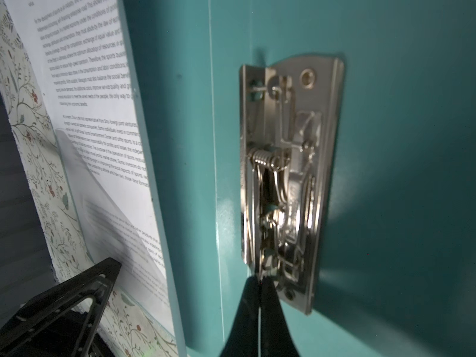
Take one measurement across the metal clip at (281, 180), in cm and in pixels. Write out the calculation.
True size ≈ 3.5 cm
Edge pixels: (240, 175), (329, 186)
Size in the image = √((329 − 240)² + (186 − 175)²) = 90 px
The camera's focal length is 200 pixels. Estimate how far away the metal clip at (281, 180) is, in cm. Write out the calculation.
Depth = focal length × true size ÷ size in the image = 200 × 3.5 ÷ 90 = 7.8 cm
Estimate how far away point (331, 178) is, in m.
0.073
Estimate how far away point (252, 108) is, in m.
0.075
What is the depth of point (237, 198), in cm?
9.8
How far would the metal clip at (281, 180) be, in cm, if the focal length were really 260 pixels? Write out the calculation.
Depth = focal length × true size ÷ size in the image = 260 × 3.5 ÷ 90 = 10.1 cm
